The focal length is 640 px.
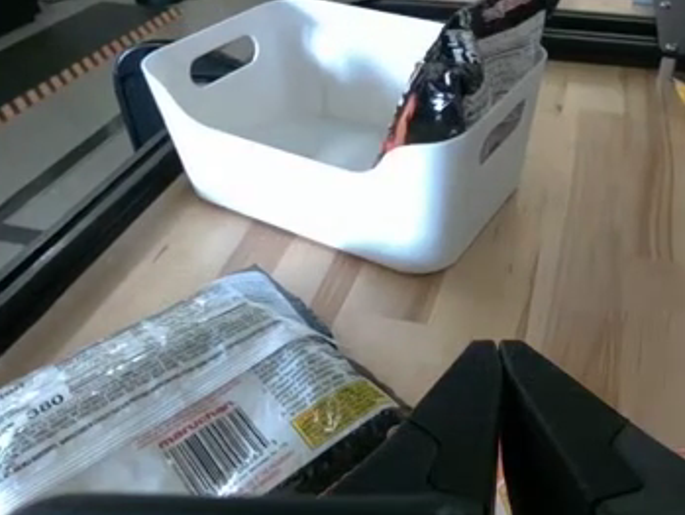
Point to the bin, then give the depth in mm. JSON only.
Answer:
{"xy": [344, 197], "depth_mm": 320}

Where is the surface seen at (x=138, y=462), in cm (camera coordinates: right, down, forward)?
(-6.8, 7.0, 23.0)

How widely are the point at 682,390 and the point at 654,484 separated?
0.232 meters

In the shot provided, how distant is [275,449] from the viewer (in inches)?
9.13

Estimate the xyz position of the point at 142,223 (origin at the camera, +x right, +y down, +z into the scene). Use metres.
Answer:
(-0.113, -0.020, 0.388)

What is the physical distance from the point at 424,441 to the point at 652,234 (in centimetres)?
31.7

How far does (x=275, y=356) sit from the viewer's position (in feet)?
0.847

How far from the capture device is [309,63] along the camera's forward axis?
0.475m

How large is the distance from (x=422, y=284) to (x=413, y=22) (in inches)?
7.39

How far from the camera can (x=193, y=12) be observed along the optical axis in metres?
3.314

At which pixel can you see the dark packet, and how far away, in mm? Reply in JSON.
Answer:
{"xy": [462, 69], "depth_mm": 289}

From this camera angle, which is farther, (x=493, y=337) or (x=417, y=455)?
(x=493, y=337)

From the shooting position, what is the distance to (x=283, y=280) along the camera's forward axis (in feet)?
1.109

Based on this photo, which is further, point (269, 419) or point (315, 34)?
point (315, 34)

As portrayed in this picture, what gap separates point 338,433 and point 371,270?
4.69 inches

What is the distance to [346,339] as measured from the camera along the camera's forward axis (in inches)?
11.84

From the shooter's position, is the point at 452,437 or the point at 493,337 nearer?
the point at 452,437

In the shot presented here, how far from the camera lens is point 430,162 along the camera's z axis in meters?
0.289

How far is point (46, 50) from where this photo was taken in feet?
10.295
